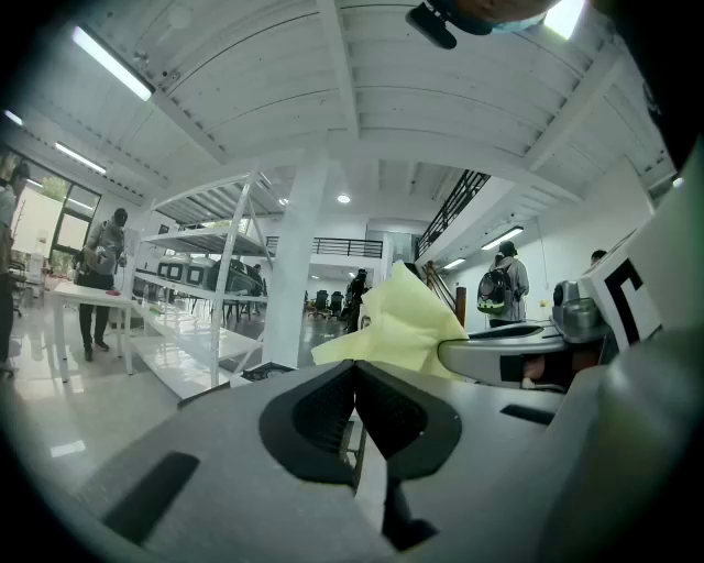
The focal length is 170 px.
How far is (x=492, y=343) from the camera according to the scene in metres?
0.09

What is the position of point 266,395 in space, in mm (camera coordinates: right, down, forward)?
(-35, 48, 55)

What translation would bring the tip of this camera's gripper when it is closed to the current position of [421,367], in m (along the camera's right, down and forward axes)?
(0.060, 0.035, 0.033)

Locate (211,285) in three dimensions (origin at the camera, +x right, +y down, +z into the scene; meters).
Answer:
(-1.048, 0.057, 1.014)

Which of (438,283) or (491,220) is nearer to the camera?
(491,220)

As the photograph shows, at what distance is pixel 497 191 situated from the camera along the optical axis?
1848 millimetres

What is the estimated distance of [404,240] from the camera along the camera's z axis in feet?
22.48

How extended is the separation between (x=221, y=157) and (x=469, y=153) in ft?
10.29

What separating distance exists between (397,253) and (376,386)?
712.7 centimetres

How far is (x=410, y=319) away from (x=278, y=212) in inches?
67.79

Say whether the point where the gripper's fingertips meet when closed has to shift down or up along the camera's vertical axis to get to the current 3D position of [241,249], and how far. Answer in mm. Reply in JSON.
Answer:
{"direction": "up", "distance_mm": 328}

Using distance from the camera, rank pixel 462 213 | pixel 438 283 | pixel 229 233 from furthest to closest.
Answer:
pixel 438 283 → pixel 462 213 → pixel 229 233

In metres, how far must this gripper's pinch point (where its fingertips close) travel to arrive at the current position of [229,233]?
1.15

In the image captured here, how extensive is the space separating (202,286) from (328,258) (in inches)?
243.45

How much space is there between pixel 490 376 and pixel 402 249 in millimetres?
7177

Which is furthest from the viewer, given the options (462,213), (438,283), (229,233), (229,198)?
(438,283)

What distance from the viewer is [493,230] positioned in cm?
297.8

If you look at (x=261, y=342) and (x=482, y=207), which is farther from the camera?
(x=482, y=207)

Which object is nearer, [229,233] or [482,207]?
[229,233]

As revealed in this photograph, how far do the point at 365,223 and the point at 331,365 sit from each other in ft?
24.14

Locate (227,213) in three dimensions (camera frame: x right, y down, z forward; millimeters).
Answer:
(-1407, -719, 1529)

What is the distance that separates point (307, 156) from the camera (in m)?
1.46

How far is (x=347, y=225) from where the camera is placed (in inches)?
278.74

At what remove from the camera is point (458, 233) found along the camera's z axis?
3325 mm

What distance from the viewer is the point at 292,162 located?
170.1 centimetres

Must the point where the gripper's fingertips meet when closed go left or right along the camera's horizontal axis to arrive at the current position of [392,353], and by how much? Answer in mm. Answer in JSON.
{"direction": "right", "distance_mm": 29}

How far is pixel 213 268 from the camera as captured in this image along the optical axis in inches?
40.51
